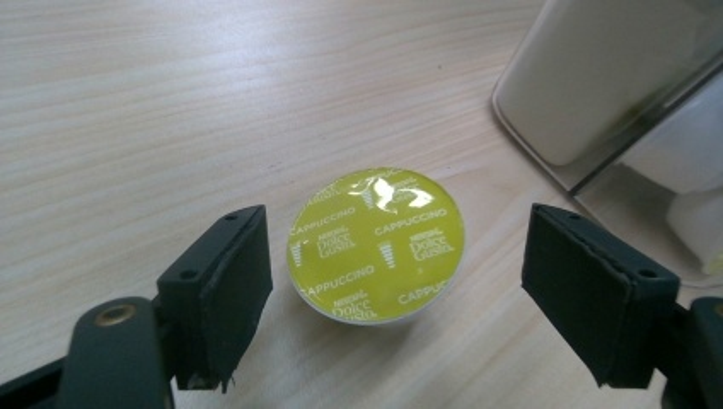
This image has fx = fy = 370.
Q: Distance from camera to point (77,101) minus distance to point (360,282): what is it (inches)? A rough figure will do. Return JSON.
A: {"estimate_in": 2}
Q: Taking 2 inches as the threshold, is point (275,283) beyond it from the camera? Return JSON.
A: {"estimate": true}
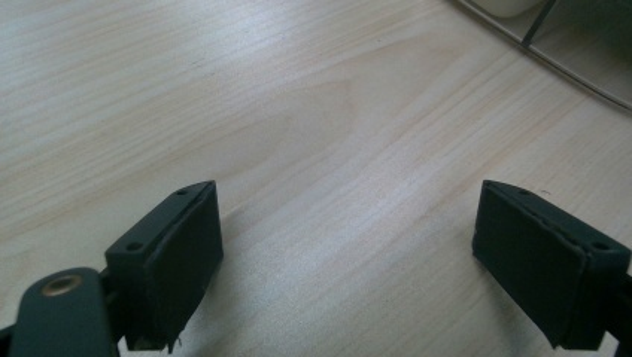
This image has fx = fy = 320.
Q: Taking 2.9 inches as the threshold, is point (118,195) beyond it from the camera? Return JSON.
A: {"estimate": true}
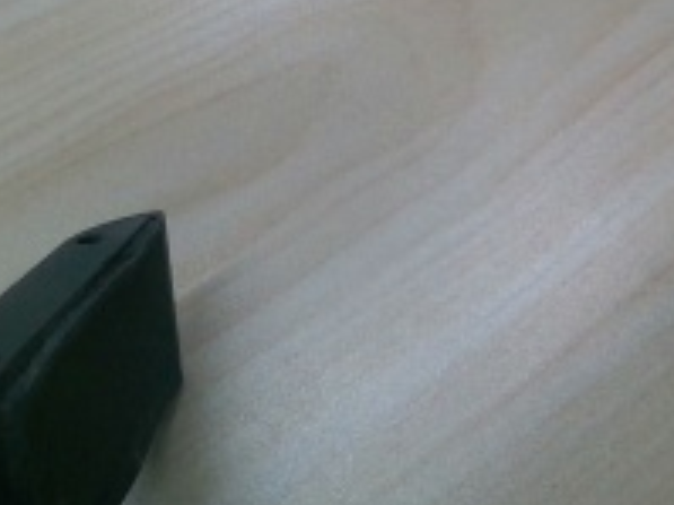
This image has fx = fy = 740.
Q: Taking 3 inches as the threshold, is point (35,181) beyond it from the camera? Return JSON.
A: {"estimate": true}
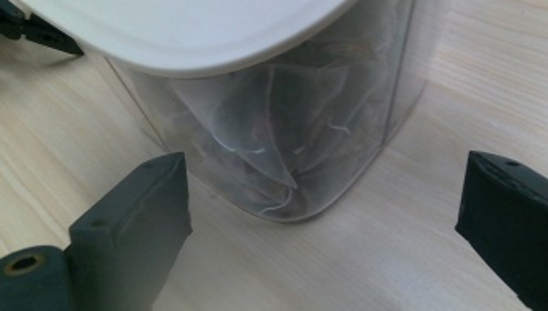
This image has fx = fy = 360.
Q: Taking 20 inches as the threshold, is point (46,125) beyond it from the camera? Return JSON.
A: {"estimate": false}
